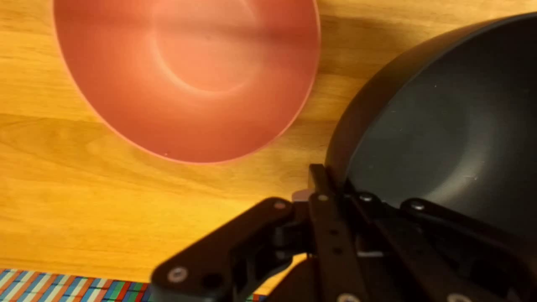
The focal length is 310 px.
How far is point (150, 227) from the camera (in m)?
0.356
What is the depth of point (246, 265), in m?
0.101
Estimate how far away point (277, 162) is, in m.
0.306
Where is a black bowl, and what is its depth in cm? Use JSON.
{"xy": [431, 125], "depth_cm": 18.9}
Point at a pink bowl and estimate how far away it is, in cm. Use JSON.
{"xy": [209, 84], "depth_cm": 27.5}
